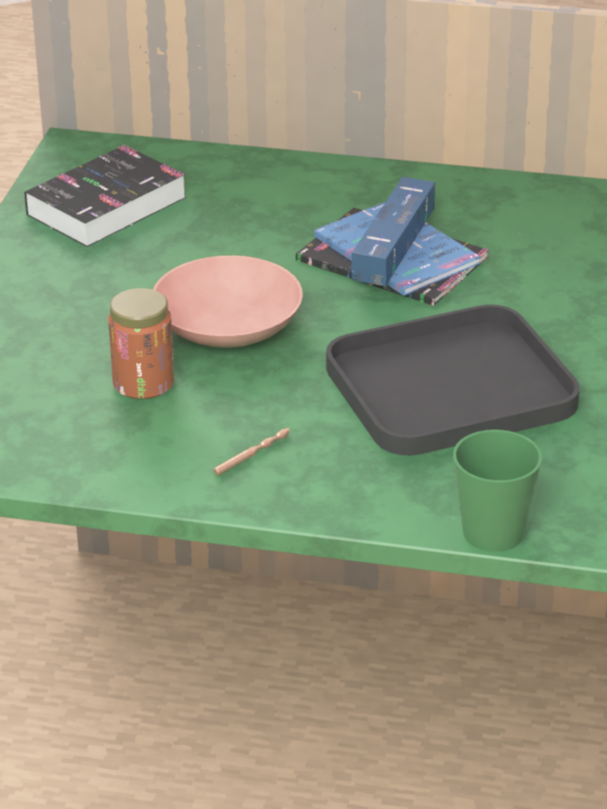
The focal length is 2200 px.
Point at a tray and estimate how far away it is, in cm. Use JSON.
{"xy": [450, 378], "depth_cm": 257.0}
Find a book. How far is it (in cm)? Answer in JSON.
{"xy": [104, 195], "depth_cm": 286.6}
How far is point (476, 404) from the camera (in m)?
2.528
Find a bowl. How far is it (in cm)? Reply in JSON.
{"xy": [229, 299], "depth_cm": 271.1}
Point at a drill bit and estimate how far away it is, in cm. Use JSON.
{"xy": [249, 453], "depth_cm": 244.4}
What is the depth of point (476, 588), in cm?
341.3
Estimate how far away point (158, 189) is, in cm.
288.7
